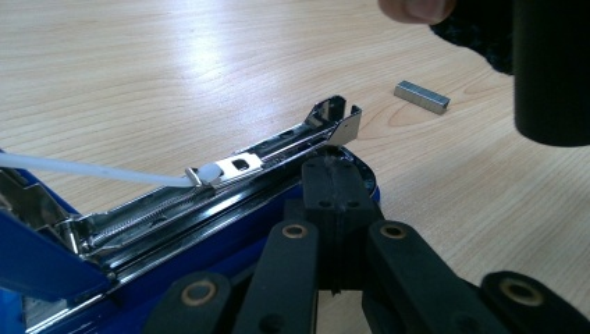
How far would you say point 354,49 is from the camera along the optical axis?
283mm

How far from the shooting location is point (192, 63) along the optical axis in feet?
0.78

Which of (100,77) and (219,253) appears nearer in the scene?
(219,253)

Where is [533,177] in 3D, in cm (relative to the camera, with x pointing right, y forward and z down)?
(12.8, 16.0, 0.5)

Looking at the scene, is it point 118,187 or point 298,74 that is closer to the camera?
point 118,187

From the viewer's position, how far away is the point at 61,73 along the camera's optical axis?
21.2 centimetres

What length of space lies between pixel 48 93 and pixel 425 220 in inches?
9.17

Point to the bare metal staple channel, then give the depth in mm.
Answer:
(230,181), 88 mm

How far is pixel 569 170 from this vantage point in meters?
0.17

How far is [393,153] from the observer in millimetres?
168

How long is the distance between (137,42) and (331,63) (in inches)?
6.72

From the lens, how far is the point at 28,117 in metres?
0.17

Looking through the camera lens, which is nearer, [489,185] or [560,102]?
[560,102]

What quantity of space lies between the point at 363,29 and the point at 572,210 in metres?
0.26

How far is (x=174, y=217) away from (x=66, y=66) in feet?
0.71

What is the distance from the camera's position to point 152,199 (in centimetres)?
8.0

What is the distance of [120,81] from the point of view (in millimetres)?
209

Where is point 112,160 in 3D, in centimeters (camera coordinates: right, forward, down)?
(-9.1, 14.9, -0.3)
